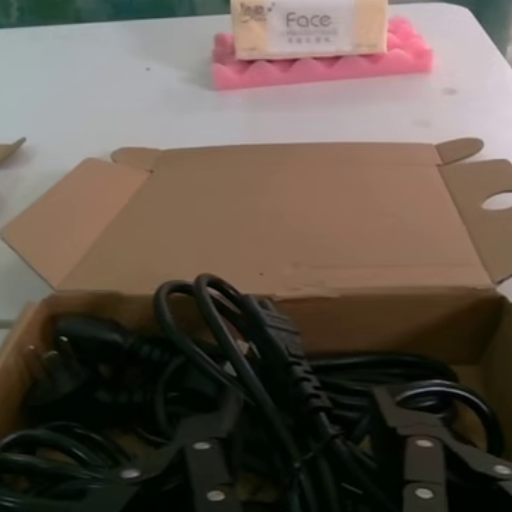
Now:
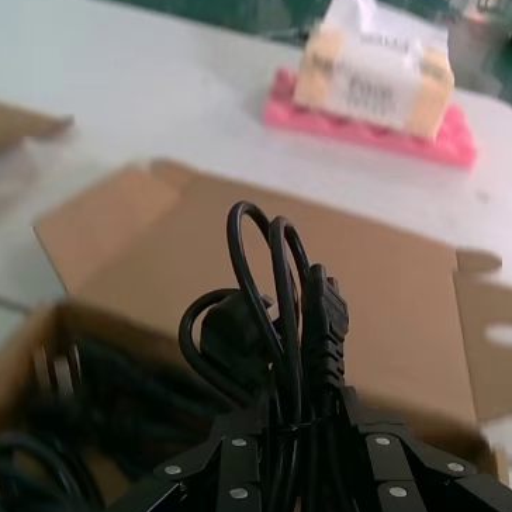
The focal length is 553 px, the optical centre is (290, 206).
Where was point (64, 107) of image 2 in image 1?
[13, 133]
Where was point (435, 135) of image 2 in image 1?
[385, 46]
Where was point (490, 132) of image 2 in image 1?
[441, 33]
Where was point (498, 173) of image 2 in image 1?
[459, 67]
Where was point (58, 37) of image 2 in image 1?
out of view
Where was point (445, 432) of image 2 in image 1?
[463, 304]
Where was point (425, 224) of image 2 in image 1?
[399, 132]
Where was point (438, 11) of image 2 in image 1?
out of view
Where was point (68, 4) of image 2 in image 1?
out of view
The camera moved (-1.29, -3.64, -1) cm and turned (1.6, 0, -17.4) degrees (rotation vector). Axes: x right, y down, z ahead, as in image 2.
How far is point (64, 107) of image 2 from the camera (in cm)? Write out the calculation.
Same point in image 1: (13, 133)
Lens distortion: small
Corrected for the turn = (13, 133) rotated by (-1.6, 0, 17.4) degrees = (46, 69)
Parallax in y = 69 - 107 = -38 px
Pixels from centre = 69 - 206 = -137 px
Depth = (focal length * move down - pixels from centre * move ahead) / parallax = (553 * (-3.64) - (-137) * (-1)) / (-38) = (-2012.92 - 137) / (-38) = -2149.92 / (-38) = 56.6 cm
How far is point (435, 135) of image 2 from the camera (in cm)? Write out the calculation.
Same point in image 1: (385, 46)
Lens distortion: small
Corrected for the turn = (385, 46) rotated by (-1.6, 0, 17.4) degrees = (425, 98)
Parallax in y = 98 - 135 = -37 px
Pixels from centre = 98 - 206 = -108 px
Depth = (focal length * move down - pixels from centre * move ahead) / parallax = (553 * (-3.64) - (-108) * (-1)) / (-37) = (-2012.92 - 108) / (-37) = -2120.92 / (-37) = 57.3 cm
